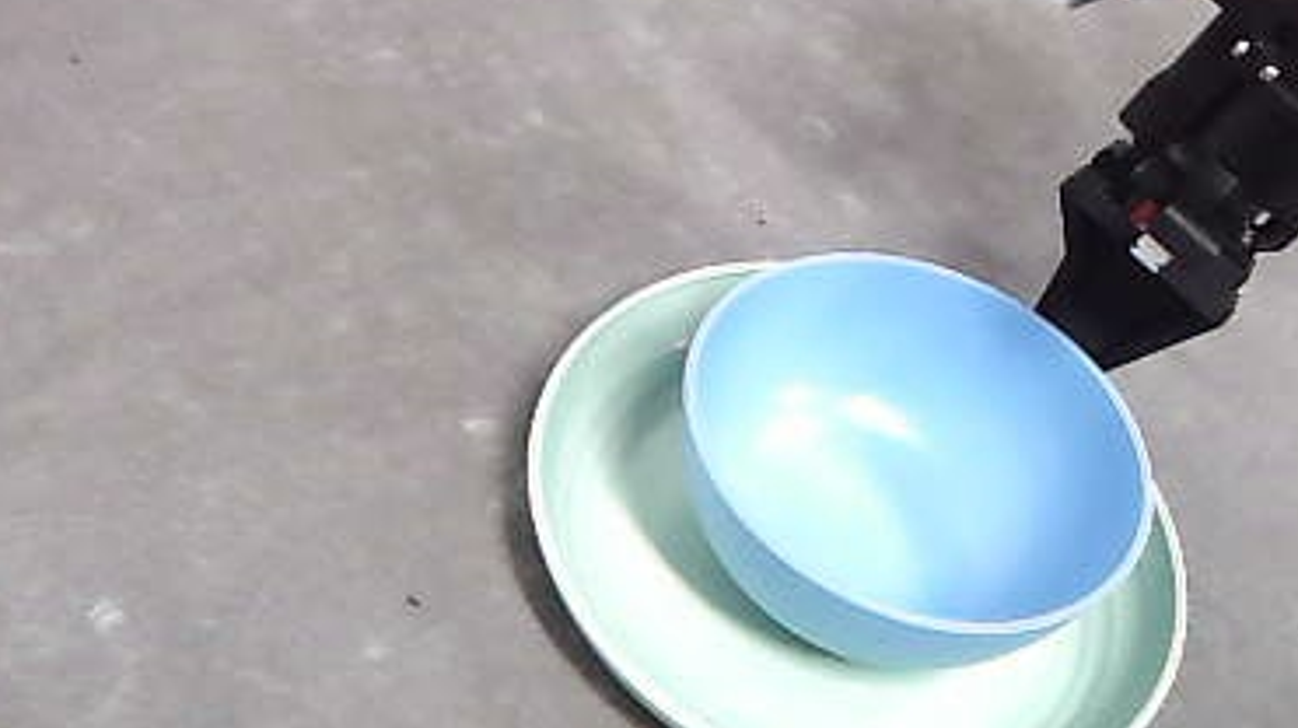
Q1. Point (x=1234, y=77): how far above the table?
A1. Its height is 13.4 cm.

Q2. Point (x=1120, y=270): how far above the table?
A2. It's 7.0 cm up.

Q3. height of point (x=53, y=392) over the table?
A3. Its height is 0.0 cm.

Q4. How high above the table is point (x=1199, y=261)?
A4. It's 8.9 cm up.

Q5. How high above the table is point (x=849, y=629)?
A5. Its height is 4.0 cm.

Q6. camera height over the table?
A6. The camera is at 36.4 cm.

